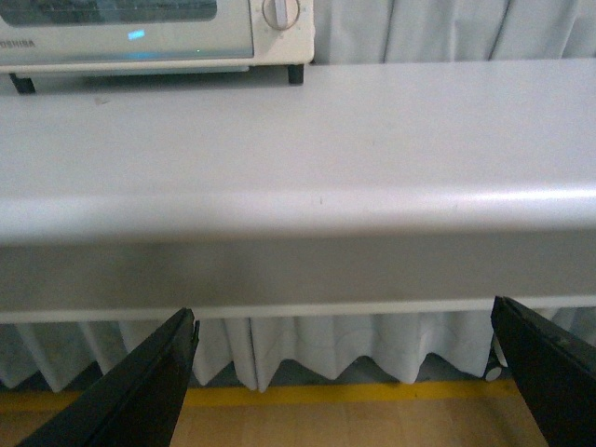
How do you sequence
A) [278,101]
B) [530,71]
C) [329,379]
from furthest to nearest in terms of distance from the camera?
[329,379] > [530,71] > [278,101]

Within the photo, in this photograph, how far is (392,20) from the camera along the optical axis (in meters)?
0.502

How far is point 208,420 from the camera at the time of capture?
85.0 cm

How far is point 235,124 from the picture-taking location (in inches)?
13.77

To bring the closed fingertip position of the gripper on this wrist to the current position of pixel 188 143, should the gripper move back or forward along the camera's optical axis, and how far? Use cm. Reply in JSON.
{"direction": "forward", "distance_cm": 20.5}

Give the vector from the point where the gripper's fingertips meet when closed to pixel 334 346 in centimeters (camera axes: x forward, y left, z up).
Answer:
(73.2, -7.4, -24.4)

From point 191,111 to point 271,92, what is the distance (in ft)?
0.325

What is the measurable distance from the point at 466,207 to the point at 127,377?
207mm

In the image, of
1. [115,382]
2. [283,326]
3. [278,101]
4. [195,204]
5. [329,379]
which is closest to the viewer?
[115,382]

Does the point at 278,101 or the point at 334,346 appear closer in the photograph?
the point at 278,101

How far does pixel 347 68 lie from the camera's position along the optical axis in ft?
1.632

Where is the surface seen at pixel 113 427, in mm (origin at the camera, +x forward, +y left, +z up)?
(64, 32, -35)

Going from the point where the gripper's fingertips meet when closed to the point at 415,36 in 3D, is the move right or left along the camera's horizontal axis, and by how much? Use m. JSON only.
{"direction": "right", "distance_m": 0.154}

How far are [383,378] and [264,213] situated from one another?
2.618ft

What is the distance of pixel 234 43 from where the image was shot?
0.404m

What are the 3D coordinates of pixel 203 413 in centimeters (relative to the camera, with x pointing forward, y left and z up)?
(85.9, 22.1, -43.1)

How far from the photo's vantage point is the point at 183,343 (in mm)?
90

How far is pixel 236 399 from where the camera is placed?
87.5cm

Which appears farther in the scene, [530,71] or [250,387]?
[250,387]

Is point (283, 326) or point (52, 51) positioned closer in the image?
point (52, 51)

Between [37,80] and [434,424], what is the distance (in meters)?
0.979

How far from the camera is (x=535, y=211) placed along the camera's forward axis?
223 mm

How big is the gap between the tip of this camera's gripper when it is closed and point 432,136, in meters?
0.265

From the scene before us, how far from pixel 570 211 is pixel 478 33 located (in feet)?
1.257

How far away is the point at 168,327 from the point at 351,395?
0.885 metres

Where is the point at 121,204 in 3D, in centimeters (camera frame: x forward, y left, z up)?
(22.5, 10.8, 1.4)

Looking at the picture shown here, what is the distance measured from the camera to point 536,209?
0.730 feet
